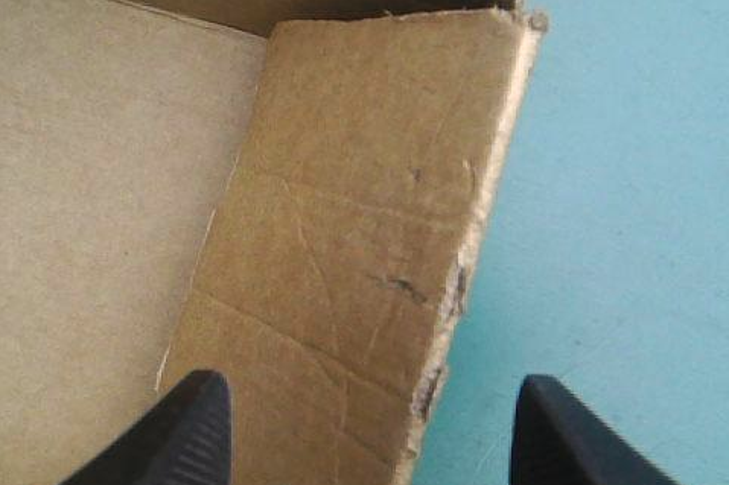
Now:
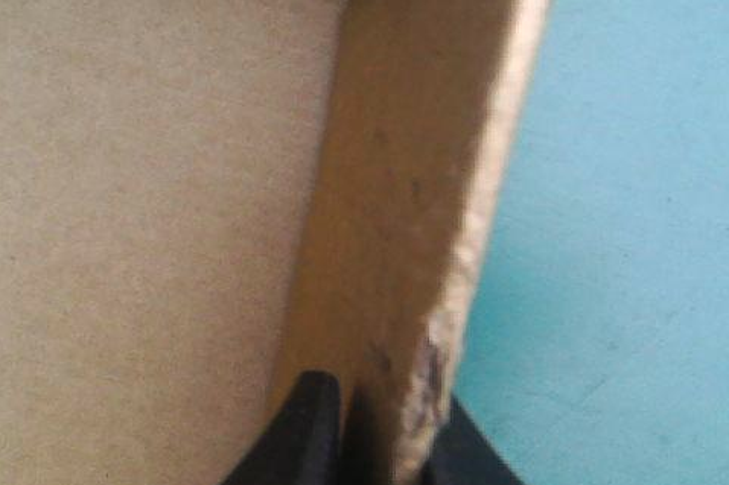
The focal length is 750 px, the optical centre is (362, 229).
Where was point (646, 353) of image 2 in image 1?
[601, 348]
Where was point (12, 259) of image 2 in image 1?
[124, 252]
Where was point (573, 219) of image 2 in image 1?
[548, 243]
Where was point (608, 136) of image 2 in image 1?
[575, 182]
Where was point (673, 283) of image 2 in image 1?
[623, 295]
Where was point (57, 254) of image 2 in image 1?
[157, 250]
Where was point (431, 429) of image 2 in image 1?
[446, 318]
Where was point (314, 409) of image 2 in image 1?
on the gripper
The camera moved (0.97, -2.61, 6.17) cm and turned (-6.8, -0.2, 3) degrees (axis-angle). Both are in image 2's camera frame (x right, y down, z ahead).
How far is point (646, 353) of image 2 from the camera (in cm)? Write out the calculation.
Same point in image 1: (601, 348)
Lens distortion: small
Without the rotation = (601, 348) rotated by (6.8, 0.2, -3) degrees = (605, 246)
Shift in y = 246 − 353 = -107 px
Pixels from centre = 246 − 229 = 17 px
Depth = (focal length × move down − pixels from centre × move ahead) / shift = (750 × (-2.61) − 17 × 6.17) / (-107) = (-1957.5 − 104.89) / (-107) = -2062.39 / (-107) = 19.3 cm
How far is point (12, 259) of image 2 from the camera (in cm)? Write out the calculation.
Same point in image 1: (124, 252)
Lens distortion: small
Without the rotation = (124, 252) rotated by (6.8, 0.2, -3) degrees = (126, 175)
Shift in x = 126 − 12 = 114 px
Pixels from centre = 126 − 362 = -236 px
Depth = (focal length × move right − pixels from centre × move ahead) / shift = (750 × 0.97 − (-236) × 6.17) / 114 = (727.5 − (-1456.12)) / 114 = 2183.62 / 114 = 19.2 cm
